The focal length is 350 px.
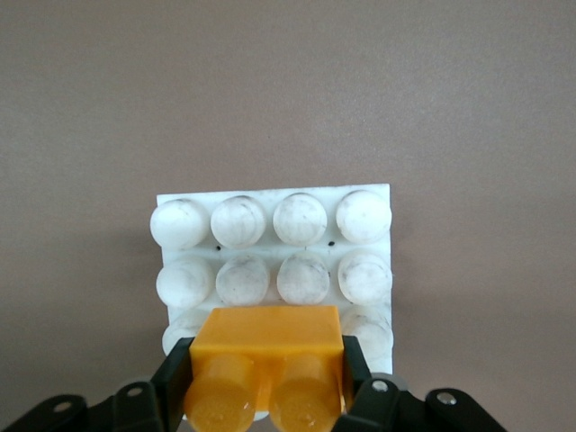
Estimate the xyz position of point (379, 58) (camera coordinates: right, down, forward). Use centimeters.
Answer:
(4.7, -8.5, 18.2)

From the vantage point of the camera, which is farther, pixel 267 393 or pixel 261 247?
pixel 261 247

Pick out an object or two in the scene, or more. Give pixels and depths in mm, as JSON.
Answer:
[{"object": "yellow block", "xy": [267, 346], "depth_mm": 136}]

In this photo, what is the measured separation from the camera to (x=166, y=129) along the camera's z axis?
193 mm

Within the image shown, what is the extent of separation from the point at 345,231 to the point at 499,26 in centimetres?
13.2

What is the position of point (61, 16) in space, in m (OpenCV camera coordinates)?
(-0.125, -0.111, 0.189)

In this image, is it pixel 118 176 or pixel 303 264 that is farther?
pixel 118 176

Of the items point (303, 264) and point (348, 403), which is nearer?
point (348, 403)

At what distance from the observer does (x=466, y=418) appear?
0.311 ft

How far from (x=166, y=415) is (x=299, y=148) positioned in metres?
0.137

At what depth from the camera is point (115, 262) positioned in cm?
20.5

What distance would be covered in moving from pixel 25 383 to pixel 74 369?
34 mm

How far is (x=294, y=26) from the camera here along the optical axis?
18.3 cm

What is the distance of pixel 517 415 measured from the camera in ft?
0.664

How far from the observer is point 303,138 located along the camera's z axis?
190 mm

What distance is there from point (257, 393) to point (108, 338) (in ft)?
0.416

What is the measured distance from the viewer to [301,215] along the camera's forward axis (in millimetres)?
172

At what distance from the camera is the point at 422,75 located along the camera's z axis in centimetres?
18.2
